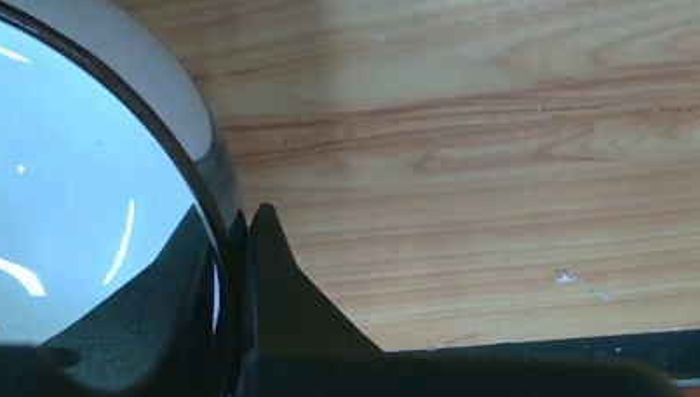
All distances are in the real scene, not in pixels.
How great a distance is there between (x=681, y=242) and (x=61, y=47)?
0.154m

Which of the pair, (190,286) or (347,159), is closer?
(190,286)

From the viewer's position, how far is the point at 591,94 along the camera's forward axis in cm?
17.3

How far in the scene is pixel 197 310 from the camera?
9.4 cm

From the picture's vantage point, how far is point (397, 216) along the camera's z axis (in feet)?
0.612

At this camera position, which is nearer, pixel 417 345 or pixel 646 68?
pixel 646 68

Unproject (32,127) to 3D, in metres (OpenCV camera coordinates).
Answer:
(-0.067, -0.015, 0.150)

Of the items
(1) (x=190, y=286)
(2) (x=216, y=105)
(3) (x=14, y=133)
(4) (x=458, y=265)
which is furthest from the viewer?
(4) (x=458, y=265)

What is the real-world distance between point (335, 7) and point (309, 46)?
10 millimetres

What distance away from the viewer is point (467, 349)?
0.673 ft

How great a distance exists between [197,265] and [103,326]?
24 mm

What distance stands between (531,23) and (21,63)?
0.354 feet

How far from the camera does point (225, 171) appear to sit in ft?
0.410

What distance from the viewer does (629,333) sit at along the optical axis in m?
0.204

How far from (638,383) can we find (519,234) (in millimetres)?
156

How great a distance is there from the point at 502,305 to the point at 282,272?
0.107m

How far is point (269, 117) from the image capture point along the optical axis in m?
0.173

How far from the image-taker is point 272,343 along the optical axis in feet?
0.263

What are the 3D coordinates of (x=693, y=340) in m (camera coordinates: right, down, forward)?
(0.088, 0.036, 0.209)

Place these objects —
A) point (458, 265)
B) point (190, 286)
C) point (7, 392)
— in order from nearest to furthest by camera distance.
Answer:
point (7, 392), point (190, 286), point (458, 265)

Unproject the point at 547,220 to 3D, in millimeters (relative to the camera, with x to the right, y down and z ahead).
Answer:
(47, 5, 188)

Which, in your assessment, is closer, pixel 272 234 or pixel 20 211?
pixel 272 234

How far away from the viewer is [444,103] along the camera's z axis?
0.173 metres
